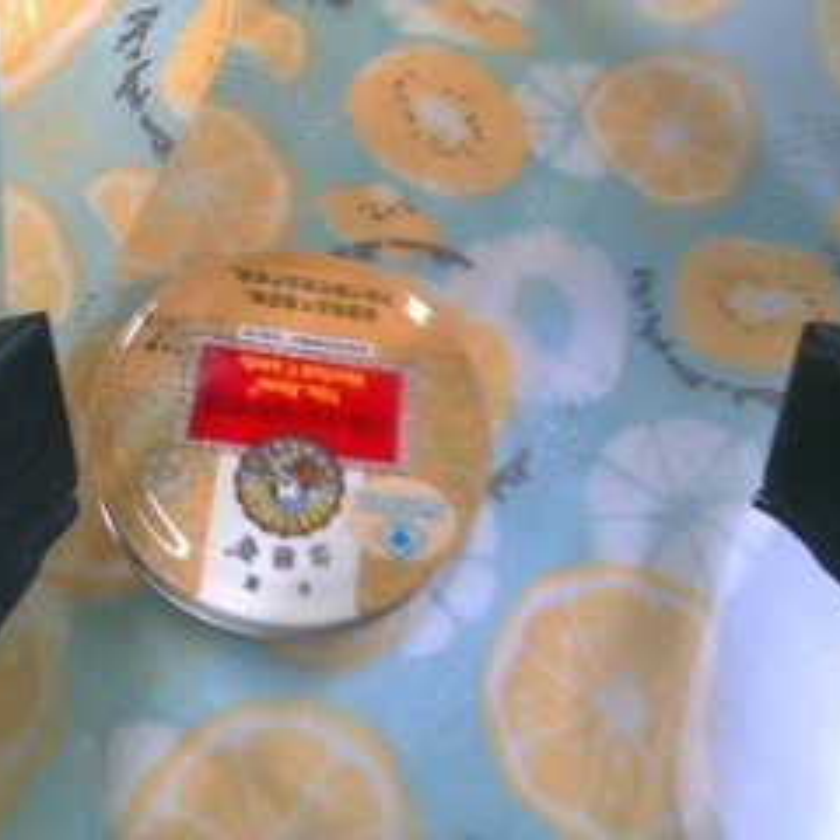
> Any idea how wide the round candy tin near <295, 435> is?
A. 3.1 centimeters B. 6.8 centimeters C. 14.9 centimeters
B
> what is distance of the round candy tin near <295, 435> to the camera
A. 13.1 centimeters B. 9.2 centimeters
A
